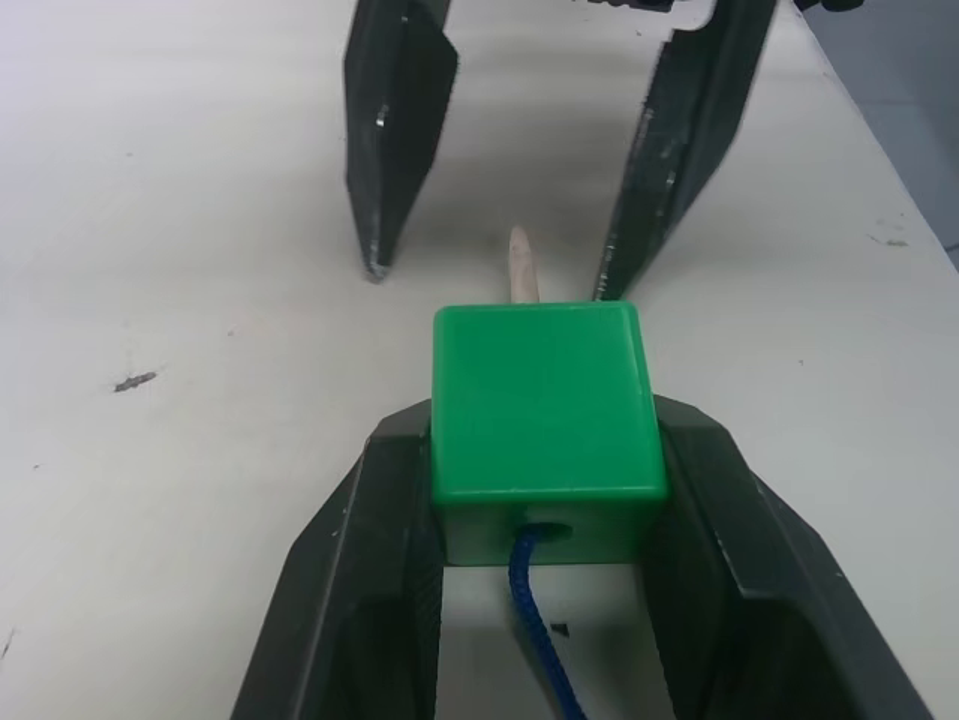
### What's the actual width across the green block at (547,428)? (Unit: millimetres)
29 mm

